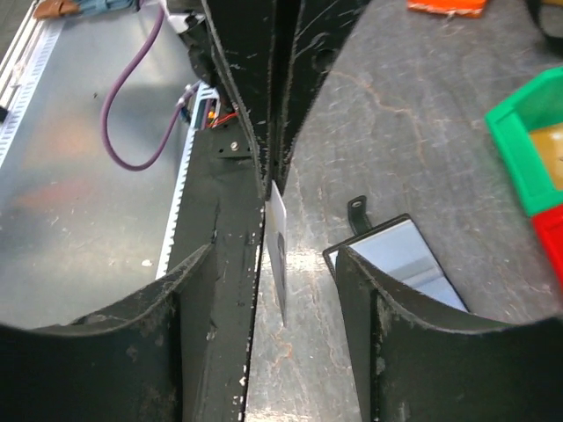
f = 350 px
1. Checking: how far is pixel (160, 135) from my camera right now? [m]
0.507 m.
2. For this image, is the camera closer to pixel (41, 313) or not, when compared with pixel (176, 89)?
Yes.
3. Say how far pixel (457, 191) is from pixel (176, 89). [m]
0.428 m.
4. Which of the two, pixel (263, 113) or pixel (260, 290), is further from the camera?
Pixel (260, 290).
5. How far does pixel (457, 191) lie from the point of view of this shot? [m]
0.373 m.
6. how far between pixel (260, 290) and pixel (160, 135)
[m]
0.282 m.
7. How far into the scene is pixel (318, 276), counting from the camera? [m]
0.374 m.
